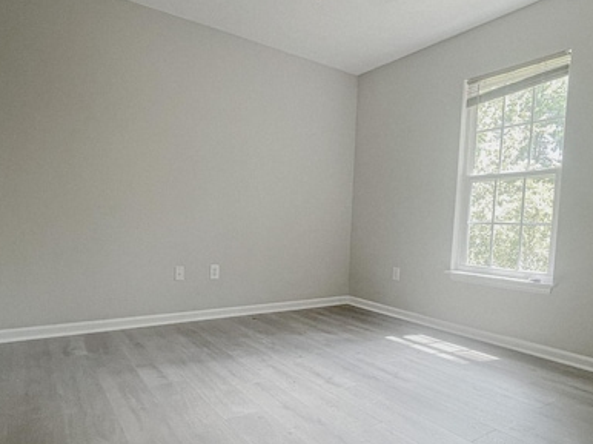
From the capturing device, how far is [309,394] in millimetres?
1876

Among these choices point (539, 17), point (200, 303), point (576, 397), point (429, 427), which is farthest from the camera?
point (200, 303)

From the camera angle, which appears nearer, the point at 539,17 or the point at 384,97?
the point at 539,17

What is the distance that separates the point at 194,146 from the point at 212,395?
218 centimetres

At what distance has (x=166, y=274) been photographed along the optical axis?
3220 millimetres

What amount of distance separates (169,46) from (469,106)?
2510 millimetres

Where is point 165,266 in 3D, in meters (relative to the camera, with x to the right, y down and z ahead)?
(-1.10, 0.40, 3.22)

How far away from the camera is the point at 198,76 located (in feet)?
11.1

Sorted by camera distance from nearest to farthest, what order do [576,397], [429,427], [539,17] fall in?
1. [429,427]
2. [576,397]
3. [539,17]

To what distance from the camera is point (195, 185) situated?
11.0ft

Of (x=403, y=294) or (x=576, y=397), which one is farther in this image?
(x=403, y=294)

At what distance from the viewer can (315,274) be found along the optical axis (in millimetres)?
4042

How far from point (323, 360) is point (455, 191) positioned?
72.3 inches

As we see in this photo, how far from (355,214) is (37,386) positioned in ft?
10.5

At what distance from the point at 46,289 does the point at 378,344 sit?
2459mm

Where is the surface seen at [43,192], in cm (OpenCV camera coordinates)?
(-179, -18, 278)

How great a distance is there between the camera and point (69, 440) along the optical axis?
4.73 ft

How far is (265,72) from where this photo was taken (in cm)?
373

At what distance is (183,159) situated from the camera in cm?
331

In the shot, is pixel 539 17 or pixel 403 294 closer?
pixel 539 17

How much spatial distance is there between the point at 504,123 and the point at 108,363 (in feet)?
10.7

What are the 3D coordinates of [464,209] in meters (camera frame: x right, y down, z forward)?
(1.44, -0.08, 3.17)

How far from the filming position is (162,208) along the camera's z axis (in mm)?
3211
